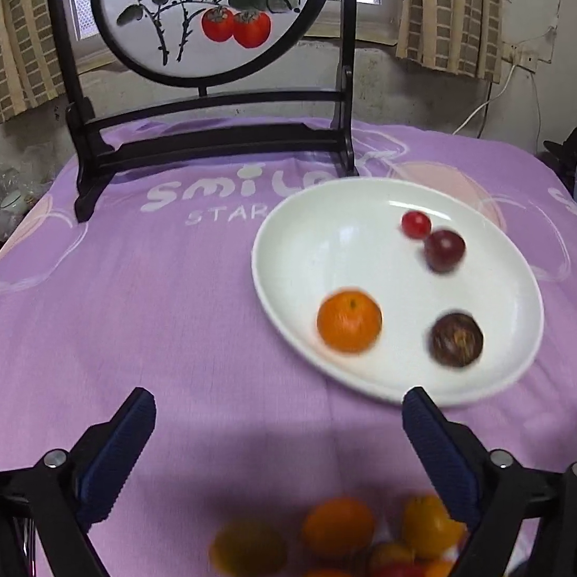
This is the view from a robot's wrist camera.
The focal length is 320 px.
If you had to point to where the dark brown round fruit at (456,339) isn't, would you point left or right of centre?
(1) left
(2) right
Answer: 1
Suppose the dark brown round fruit at (456,339) slid a tiny bit left within the picture. Would its on-screen distance from the orange at (348,315) grow?
(1) no
(2) yes
Answer: 1
